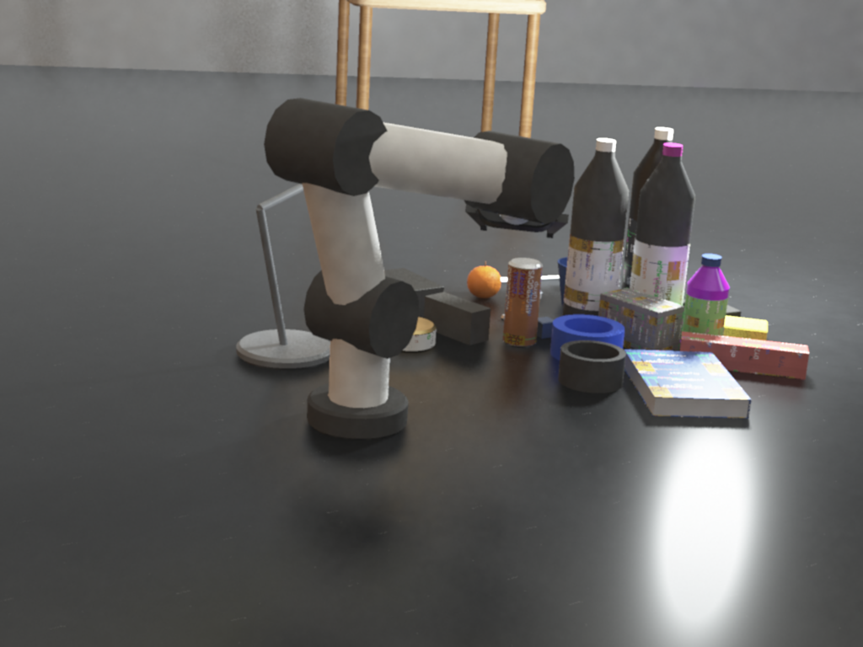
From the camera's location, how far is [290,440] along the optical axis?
1671mm

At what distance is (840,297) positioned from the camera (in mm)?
2454

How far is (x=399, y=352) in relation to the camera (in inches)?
66.42

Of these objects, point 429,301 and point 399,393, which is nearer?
point 399,393

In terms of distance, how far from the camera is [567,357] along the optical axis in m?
1.902

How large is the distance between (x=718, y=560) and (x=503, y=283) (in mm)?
1063

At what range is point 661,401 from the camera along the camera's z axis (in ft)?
5.965

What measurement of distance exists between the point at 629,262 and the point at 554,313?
16.7cm

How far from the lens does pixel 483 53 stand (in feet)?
16.928

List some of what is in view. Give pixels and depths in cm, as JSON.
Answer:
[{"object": "bottle", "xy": [596, 232], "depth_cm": 210.9}]

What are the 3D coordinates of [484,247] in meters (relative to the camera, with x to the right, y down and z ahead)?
(0.106, -0.154, 2.665)

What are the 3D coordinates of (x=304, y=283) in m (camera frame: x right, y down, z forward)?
(-0.225, -0.071, 2.346)

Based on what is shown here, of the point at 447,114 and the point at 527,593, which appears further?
the point at 447,114

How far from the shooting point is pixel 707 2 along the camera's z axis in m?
5.265

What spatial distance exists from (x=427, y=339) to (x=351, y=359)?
0.358 meters

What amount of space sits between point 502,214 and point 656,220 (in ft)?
1.638

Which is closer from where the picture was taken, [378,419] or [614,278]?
[378,419]

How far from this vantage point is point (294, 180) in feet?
5.184
